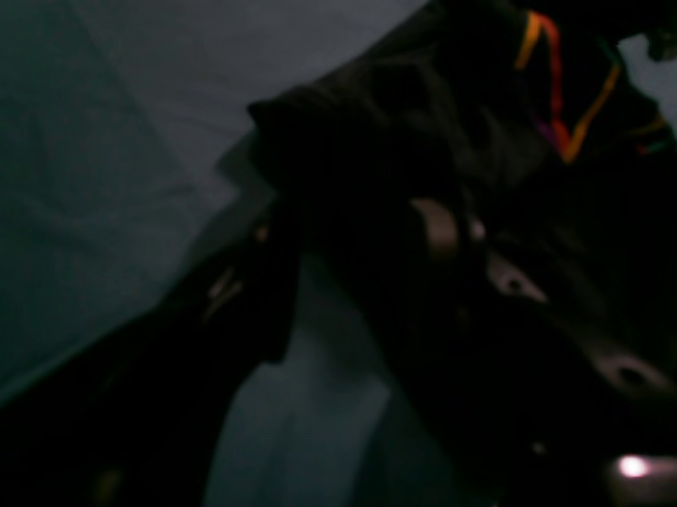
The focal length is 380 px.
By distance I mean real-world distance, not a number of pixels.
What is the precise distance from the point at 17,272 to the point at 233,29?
6.20 inches

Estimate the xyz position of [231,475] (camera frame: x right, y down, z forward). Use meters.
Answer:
(-0.044, 0.093, 0.161)

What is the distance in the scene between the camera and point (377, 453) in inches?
6.84

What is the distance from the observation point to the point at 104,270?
0.559 ft

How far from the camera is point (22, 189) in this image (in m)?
0.172

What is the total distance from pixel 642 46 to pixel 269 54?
0.927ft

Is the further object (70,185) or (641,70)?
(641,70)

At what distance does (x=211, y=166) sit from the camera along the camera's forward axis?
0.192 m

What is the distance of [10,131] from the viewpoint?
17.7cm

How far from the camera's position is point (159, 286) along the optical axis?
0.173m

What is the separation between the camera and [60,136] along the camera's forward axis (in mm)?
181

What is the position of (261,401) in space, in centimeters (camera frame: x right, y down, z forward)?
(-3.3, 6.5, 17.0)

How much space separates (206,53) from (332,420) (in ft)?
0.643

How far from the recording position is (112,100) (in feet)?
0.624

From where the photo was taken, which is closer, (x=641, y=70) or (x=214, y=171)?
(x=214, y=171)

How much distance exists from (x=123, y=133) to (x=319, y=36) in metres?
0.120

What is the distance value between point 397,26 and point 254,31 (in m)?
0.088

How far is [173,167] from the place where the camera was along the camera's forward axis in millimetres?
188

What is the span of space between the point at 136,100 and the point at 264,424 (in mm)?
165

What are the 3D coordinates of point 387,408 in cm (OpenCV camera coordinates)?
(2.4, 7.3, 18.0)
